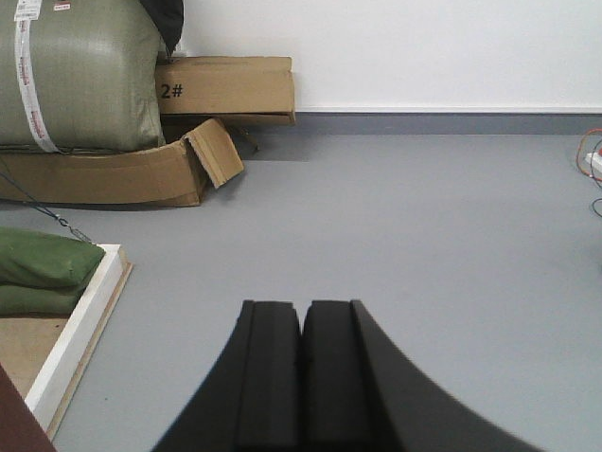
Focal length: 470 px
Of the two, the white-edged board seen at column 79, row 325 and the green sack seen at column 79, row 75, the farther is the green sack.
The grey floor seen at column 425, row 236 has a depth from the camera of 1.53 m.
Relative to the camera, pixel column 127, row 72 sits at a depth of 1.44 m.
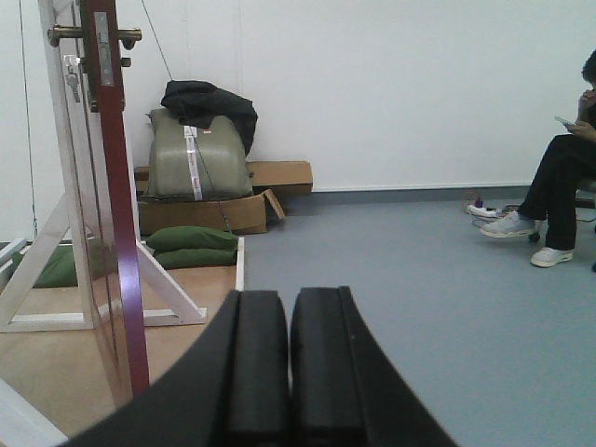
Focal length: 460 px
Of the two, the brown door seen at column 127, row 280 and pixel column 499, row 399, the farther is pixel column 499, row 399.
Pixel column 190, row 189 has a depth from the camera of 2.64 m.
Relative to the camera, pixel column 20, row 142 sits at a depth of 2.24 m.
